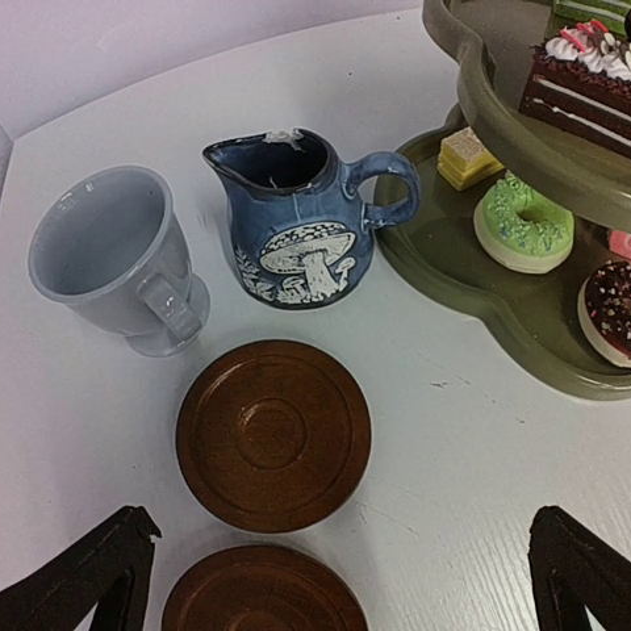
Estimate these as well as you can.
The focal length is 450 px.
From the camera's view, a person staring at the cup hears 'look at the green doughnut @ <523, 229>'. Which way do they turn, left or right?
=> right
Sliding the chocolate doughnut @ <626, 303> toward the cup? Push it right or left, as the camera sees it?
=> left
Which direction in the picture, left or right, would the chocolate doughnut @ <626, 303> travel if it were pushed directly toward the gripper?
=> left
